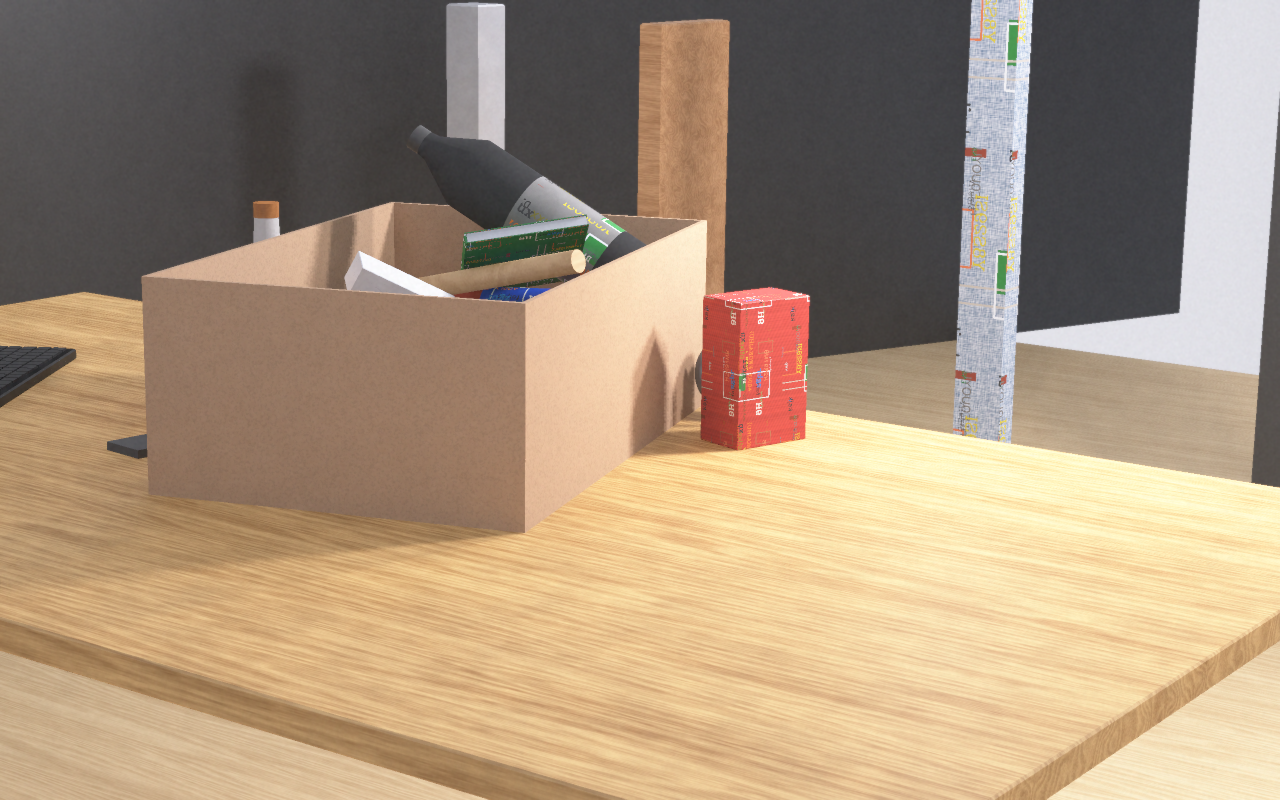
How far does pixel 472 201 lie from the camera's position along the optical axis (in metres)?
2.62

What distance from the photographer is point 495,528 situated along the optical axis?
2.19 meters

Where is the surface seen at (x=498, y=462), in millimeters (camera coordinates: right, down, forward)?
(-133, 59, 2173)

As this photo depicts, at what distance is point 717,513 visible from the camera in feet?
7.41

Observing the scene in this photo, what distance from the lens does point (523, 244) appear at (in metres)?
2.50

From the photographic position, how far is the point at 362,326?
2188mm

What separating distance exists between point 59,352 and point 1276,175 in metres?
2.48

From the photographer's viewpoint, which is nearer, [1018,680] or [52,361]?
[1018,680]

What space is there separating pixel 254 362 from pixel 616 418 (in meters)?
0.40

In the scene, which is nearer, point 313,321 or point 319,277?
point 313,321

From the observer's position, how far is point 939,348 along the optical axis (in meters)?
7.06

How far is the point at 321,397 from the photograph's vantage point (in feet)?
7.27

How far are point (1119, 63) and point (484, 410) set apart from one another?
5.56m

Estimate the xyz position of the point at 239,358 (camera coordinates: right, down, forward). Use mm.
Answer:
(-388, -40, 2236)

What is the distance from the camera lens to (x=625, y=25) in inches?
248.56

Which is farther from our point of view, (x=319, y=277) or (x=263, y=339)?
(x=319, y=277)

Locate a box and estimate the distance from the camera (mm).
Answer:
[754,367], 2505 mm

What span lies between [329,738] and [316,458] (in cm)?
57.3
